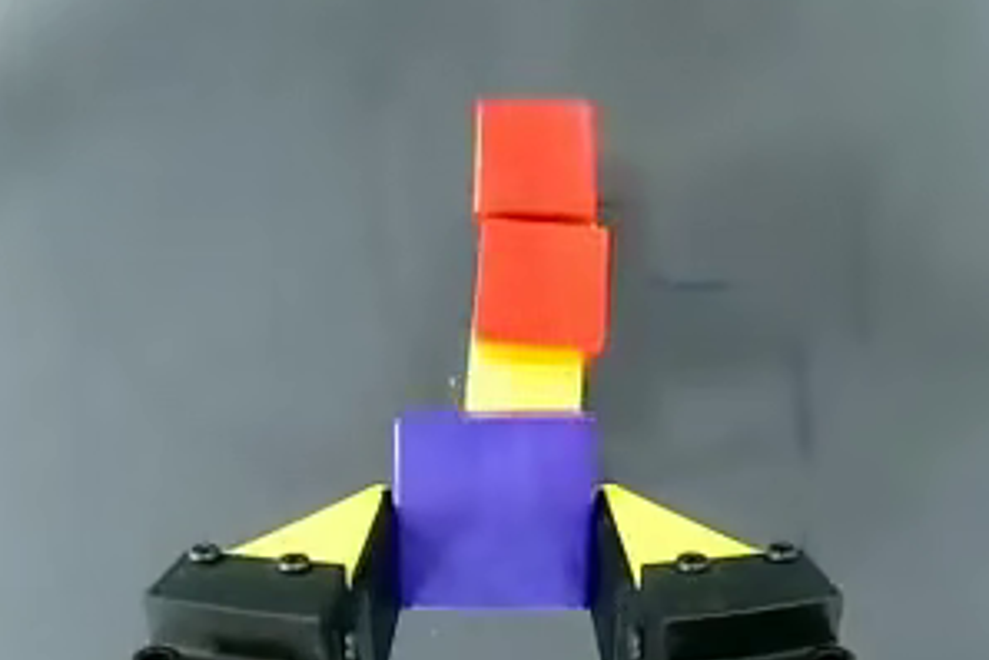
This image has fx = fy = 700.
### Measure the top red cube at column 532, row 140 to the small solid purple cube at column 492, row 489, straight line. In inches, please.
roughly 3.9 inches

### will need to grip the top red cube at column 532, row 140, how wide is it
In inches, please.
roughly 1.2 inches

### Please tell me the depth of the top red cube at column 532, row 140 as seen from the camera. In inches, please.
roughly 6.9 inches

